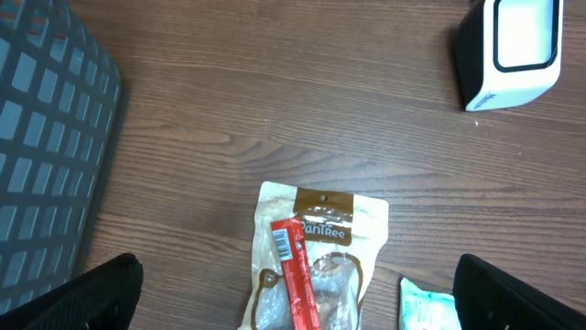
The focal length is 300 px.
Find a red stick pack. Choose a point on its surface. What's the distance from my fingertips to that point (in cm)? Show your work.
Where the fingertips would meet: at (291, 271), depth ≈ 9.5 cm
Red stick pack: at (287, 229), depth ≈ 32.5 cm
Forward = object depth − fingertip depth = 32.5 − 9.5 = 23.0 cm
Right of the fingertips ≈ -0.6 cm
Down from the fingertips ≈ 3.6 cm
Distance = √(forward² + right² + down²) = √(23.0² + (-0.6)² + 3.6²) = 23.3 cm
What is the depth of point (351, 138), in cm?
37.8
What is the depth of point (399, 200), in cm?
36.5
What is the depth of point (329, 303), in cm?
32.0
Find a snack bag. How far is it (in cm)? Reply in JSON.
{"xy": [344, 218], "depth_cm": 34.1}
